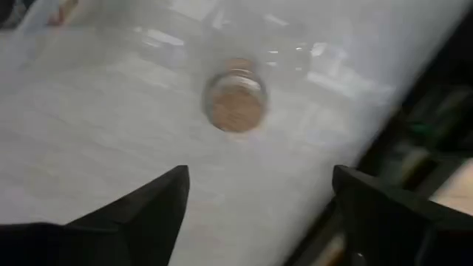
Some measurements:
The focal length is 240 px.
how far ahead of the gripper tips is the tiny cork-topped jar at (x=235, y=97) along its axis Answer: 75 millimetres forward.
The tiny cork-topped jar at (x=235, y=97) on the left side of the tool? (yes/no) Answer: yes
